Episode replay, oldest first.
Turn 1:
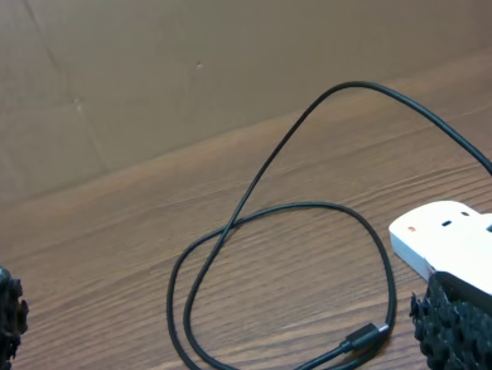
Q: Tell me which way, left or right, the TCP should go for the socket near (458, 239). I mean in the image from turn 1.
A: right
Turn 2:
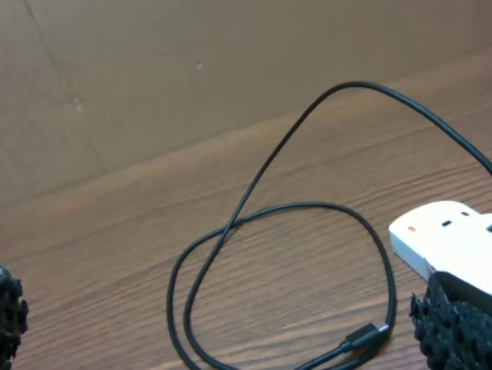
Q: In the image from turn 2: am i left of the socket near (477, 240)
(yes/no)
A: Yes
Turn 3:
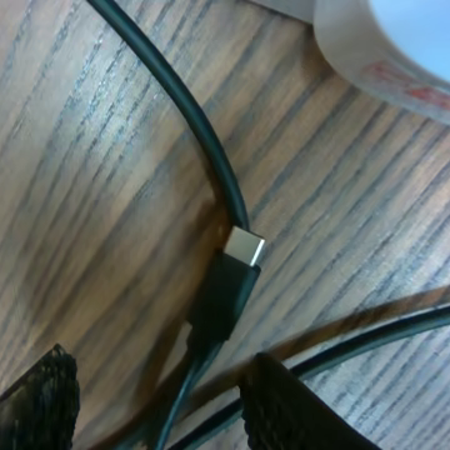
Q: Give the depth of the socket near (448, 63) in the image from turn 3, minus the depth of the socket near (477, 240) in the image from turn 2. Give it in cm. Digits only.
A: -19.5
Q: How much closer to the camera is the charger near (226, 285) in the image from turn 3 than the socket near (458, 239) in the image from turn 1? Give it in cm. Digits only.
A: 15.5
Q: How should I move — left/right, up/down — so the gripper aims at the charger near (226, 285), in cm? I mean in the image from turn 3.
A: right: 1.4, up: 1.5
